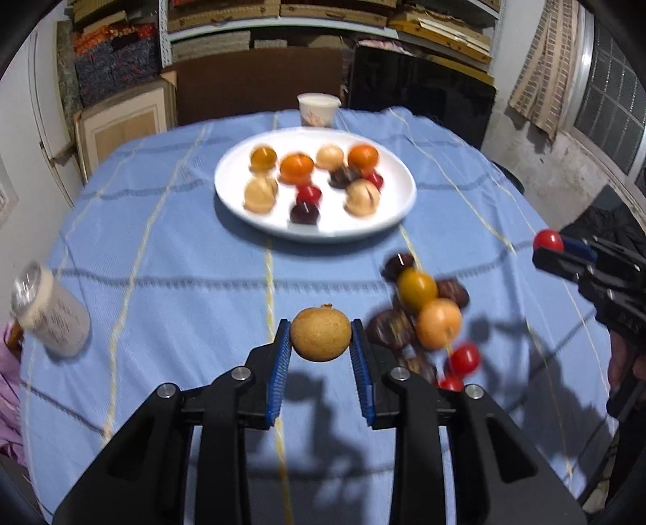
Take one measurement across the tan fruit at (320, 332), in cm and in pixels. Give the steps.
Physical span ≈ 2.6 cm
Endpoints: (315, 307), (326, 361)
Span in pixels = √((326 - 315)² + (361 - 307)²) = 55 px
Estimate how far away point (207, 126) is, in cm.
45.4
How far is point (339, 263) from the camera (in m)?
0.248
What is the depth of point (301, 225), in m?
0.253
